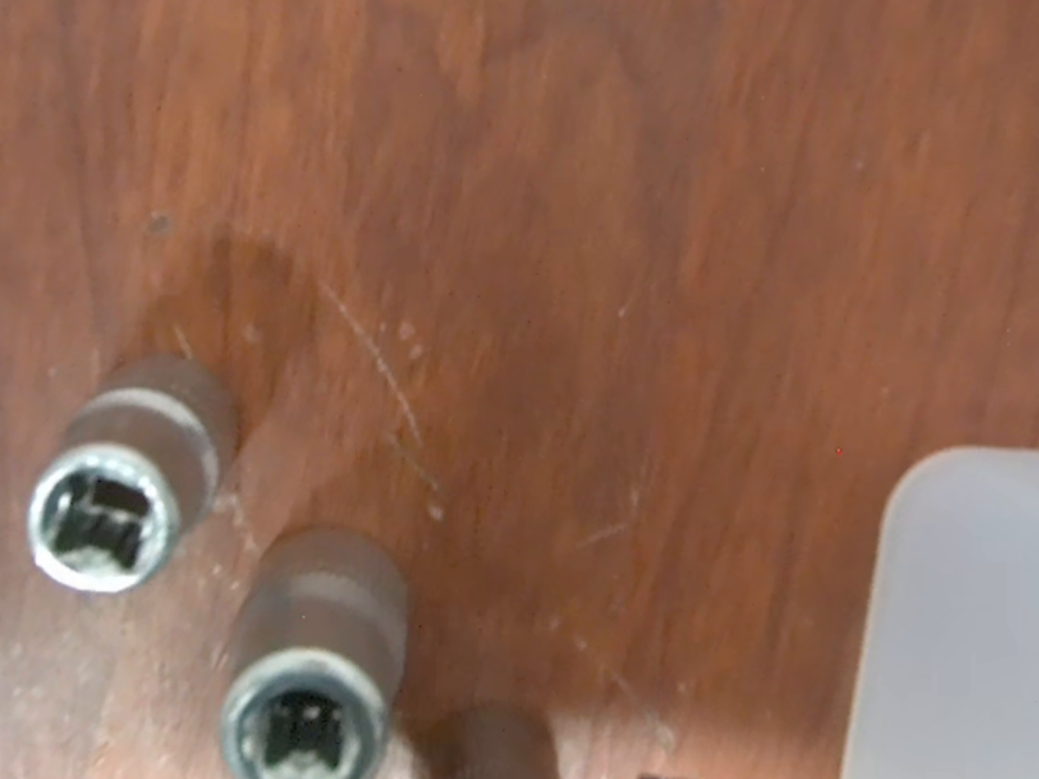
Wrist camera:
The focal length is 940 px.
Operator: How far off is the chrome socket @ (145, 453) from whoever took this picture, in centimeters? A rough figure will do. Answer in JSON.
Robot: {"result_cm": 8}
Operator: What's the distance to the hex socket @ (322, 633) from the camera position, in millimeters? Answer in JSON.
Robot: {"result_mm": 89}
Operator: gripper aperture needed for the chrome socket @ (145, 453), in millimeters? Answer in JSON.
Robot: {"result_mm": 14}
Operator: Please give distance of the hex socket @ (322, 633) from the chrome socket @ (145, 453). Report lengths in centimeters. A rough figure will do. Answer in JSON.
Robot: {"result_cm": 2}
